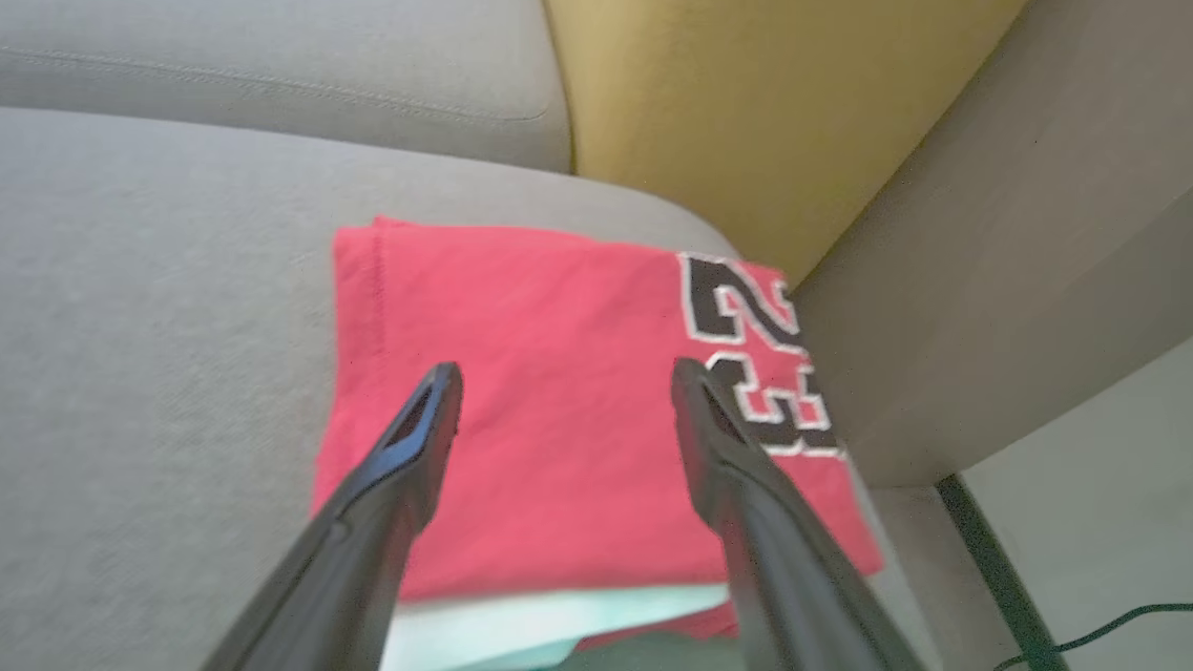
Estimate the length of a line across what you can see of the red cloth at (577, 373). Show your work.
Actual size ~ 13.7 cm
Opposite edges: (563, 589), (586, 239)
Apparent size = sqrt((586 - 563)**2 + (589 - 239)**2) = 351 px
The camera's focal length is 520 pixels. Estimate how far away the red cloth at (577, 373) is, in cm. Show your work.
Distance = focal length * actual size / apparent size = 520 * 13.7 / 351 = 20.3 cm
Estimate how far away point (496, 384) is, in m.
0.186
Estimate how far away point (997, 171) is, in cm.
41.0
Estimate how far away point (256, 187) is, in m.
0.281
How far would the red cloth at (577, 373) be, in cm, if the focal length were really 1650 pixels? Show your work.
Distance = focal length * actual size / apparent size = 1650 * 13.7 / 351 = 64.4 cm
